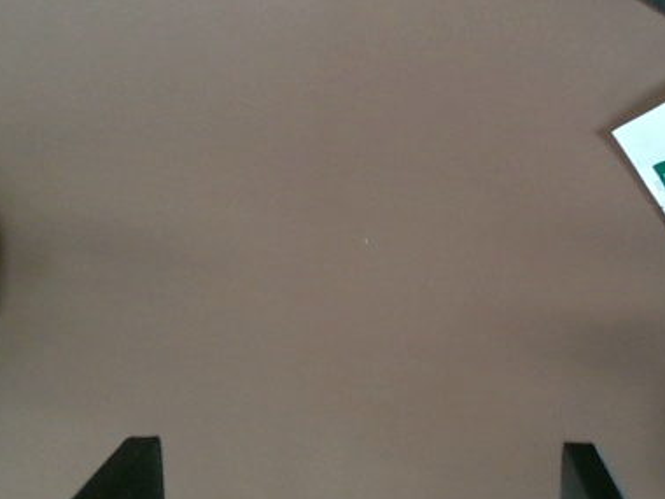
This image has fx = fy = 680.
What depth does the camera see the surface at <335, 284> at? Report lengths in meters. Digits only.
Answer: 0.562
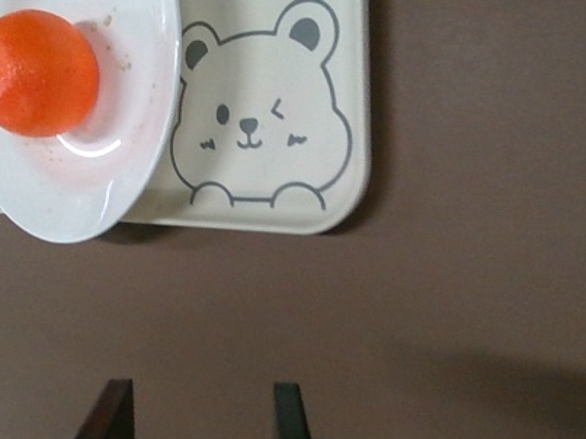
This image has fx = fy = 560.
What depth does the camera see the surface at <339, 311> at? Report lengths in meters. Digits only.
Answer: 0.282
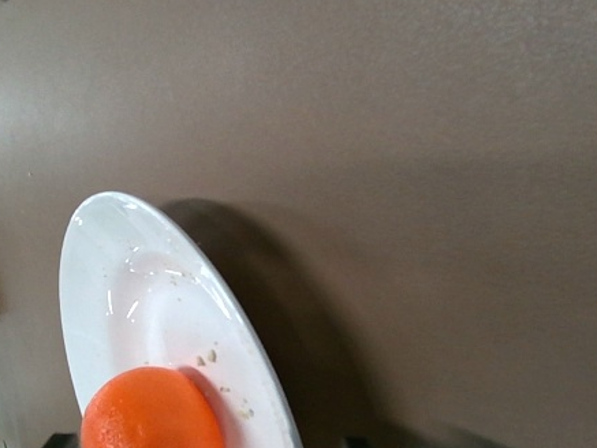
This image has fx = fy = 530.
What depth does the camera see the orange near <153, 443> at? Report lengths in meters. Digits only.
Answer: 0.223
